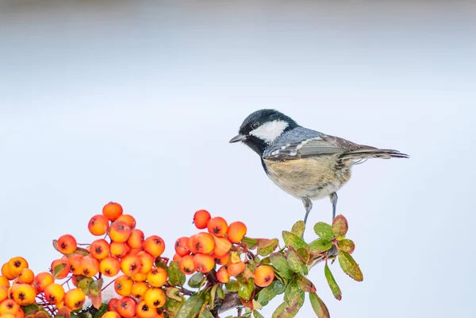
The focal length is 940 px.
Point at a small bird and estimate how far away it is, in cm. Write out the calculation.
Location: (304, 157)
Edges: (239, 133), (407, 157)
Size in the image = √((407 − 239)² + (157 − 133)²) = 170 px
Actual size ≈ 9.8 cm
Depth = focal length × actual size / size in the image = 940 × 9.8 / 170 = 54.2 cm
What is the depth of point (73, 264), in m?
0.361
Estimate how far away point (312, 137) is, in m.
0.549
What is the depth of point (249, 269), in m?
0.369
